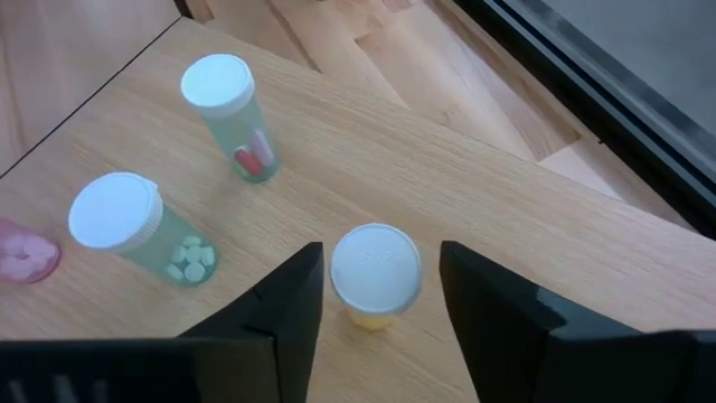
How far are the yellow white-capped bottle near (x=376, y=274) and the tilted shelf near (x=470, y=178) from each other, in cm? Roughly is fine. approx 10 centimetres
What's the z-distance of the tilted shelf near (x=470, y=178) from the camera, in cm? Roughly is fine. I'd estimate 18 centimetres.
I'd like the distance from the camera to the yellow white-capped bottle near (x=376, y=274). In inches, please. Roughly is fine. Its depth is about 4 inches.
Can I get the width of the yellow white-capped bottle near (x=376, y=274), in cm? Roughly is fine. Roughly 3 centimetres.
